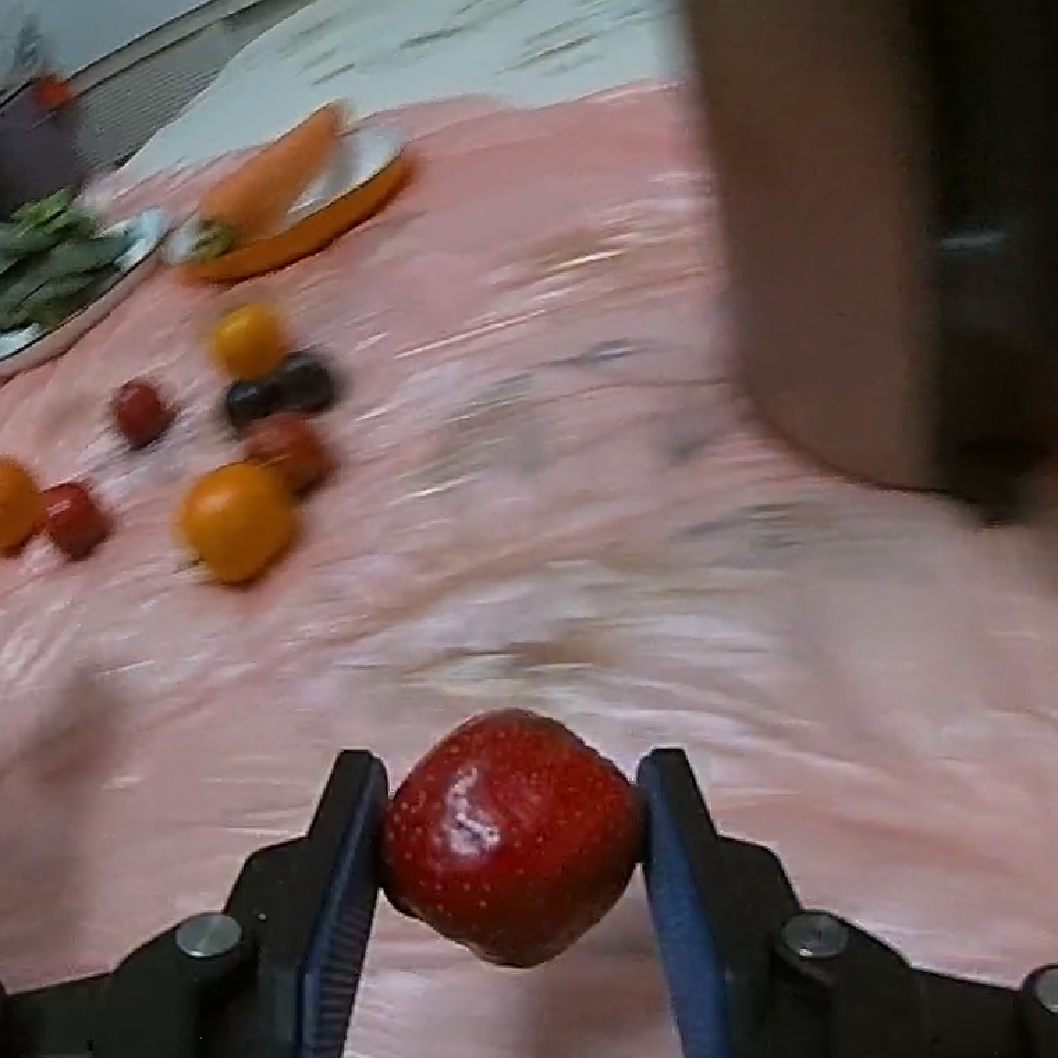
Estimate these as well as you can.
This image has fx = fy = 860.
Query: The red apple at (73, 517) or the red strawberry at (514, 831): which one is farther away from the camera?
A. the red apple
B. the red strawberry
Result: A. the red apple
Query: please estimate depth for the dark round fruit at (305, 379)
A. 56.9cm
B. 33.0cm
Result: B. 33.0cm
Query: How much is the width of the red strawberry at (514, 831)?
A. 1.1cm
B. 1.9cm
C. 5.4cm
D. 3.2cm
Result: D. 3.2cm
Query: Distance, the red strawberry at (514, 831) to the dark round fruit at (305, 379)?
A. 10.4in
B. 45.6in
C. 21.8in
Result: A. 10.4in
